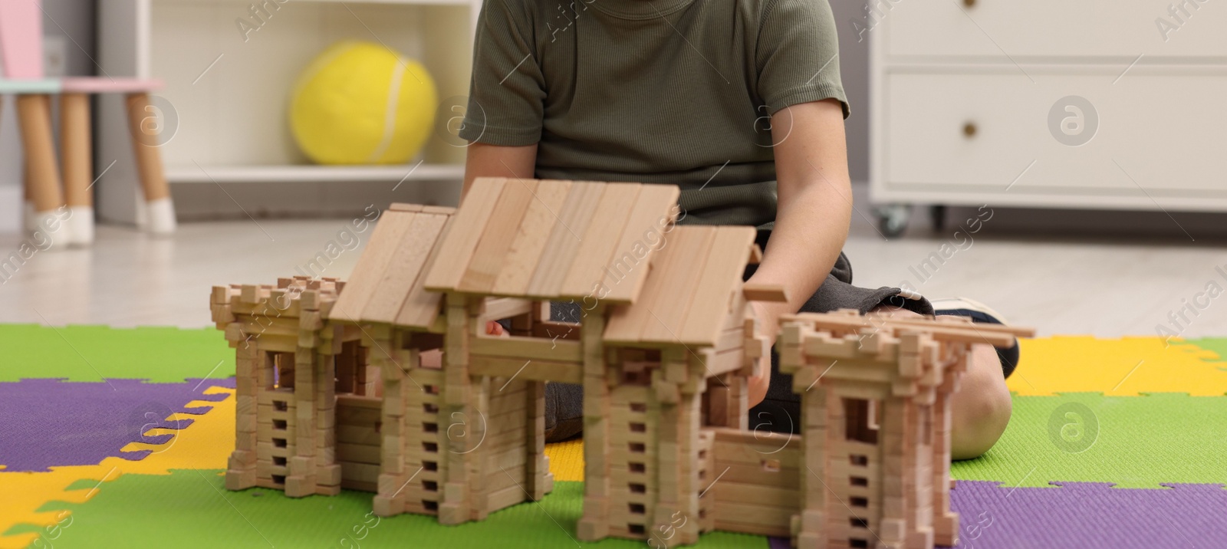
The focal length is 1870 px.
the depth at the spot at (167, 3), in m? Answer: 3.06
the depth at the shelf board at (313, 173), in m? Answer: 2.96
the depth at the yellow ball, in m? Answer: 2.97
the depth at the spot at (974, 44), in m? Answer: 2.64
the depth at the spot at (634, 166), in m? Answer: 1.45
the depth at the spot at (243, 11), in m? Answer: 3.10
